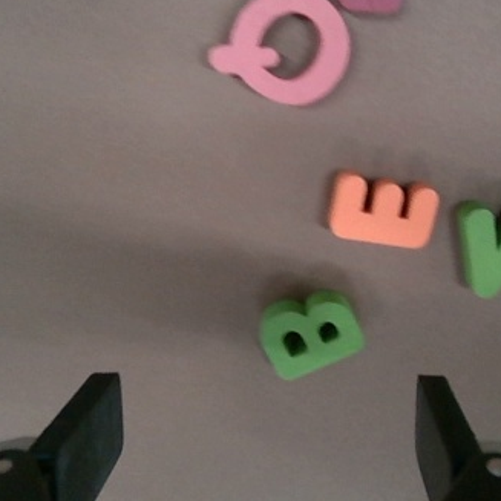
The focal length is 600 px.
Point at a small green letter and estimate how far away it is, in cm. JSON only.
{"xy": [308, 337], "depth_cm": 19.5}
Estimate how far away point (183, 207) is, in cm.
18.5
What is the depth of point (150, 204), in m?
0.184
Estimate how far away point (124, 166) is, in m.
0.180
